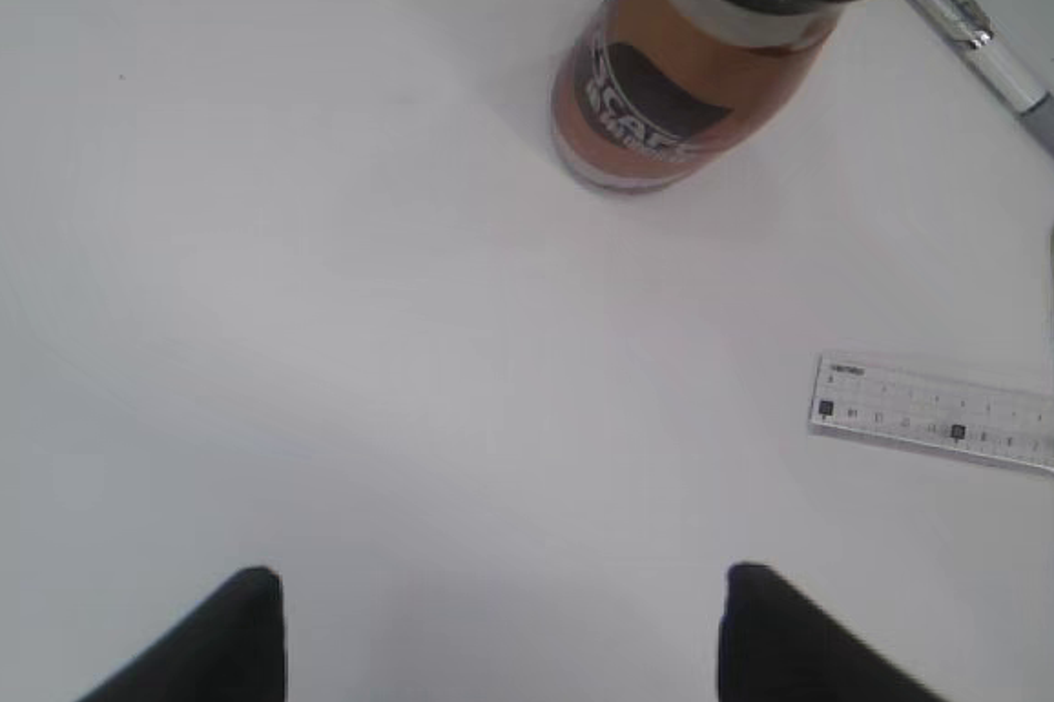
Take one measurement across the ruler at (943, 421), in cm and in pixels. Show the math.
Real span ≈ 2.8 cm
Edges: (938, 453), (951, 380)
Span in the image = sqrt((951 - 938)^2 + (453 - 380)^2) = 74 px
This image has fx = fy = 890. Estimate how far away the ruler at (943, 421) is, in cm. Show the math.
Distance from the camera = focal length * real span / span in the image = 890 * 2.8 / 74 = 33.7 cm
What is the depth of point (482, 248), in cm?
30.6
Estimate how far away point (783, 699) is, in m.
0.10
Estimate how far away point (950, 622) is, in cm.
33.5
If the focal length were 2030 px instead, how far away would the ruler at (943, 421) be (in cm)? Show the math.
Distance from the camera = focal length * real span / span in the image = 2030 * 2.8 / 74 = 76.8 cm
